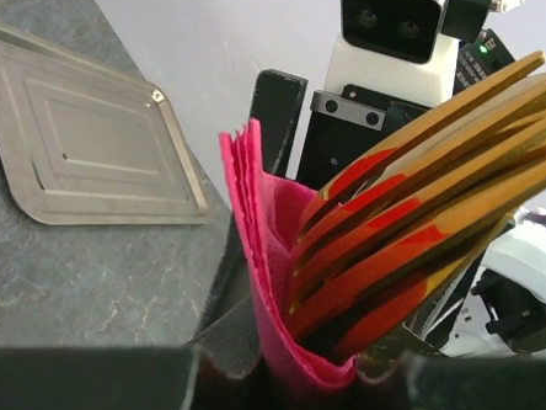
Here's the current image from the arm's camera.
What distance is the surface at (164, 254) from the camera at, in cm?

66.0 cm

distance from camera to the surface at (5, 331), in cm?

42.9 cm

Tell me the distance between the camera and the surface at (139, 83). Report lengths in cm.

79.8 cm

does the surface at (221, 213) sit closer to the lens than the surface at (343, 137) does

no

